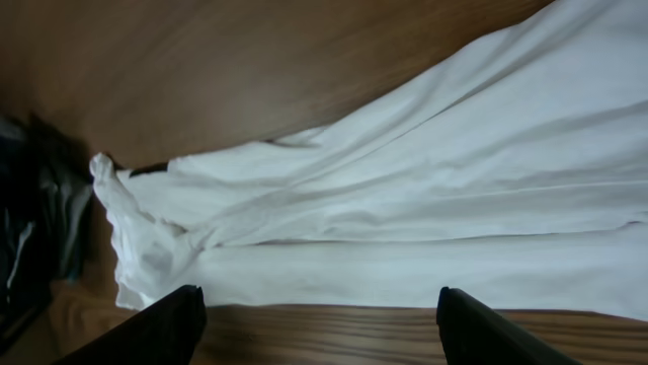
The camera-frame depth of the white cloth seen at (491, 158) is 9.2 inches.
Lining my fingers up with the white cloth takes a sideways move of 4.8 inches right.
